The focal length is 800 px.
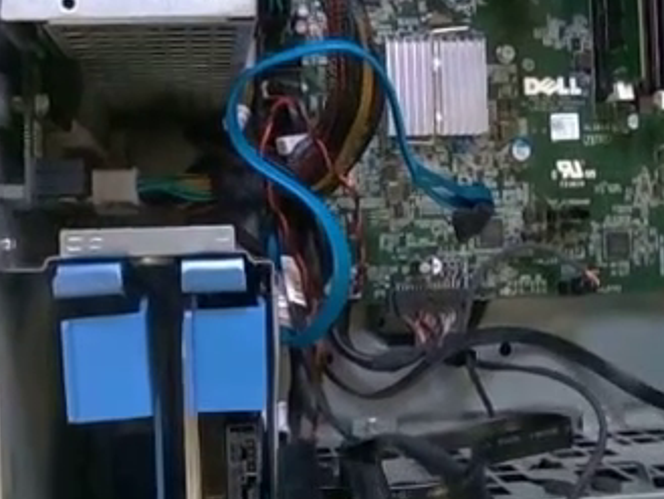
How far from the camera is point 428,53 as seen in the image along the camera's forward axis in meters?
0.34

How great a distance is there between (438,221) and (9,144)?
19.9cm

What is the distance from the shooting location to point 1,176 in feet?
0.63

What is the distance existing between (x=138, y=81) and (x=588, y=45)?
20.8 cm

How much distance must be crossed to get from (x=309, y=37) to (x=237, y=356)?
15.7 centimetres

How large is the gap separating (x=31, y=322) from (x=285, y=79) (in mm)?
145

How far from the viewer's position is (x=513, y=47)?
0.36m

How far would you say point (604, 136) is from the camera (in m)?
0.36

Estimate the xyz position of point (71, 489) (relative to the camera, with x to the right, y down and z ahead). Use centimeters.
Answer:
(-9.0, 8.3, 27.0)

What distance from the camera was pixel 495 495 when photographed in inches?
11.16

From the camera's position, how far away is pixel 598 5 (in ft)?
1.17

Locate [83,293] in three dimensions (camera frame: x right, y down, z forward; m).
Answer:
(-0.061, 0.011, 0.193)

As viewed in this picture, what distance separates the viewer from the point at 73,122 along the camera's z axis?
8.98 inches

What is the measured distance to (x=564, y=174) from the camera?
14.26 inches

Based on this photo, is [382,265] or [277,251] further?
[382,265]

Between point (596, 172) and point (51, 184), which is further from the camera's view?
point (596, 172)

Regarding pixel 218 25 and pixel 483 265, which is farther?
pixel 483 265

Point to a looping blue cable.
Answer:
(321,213)
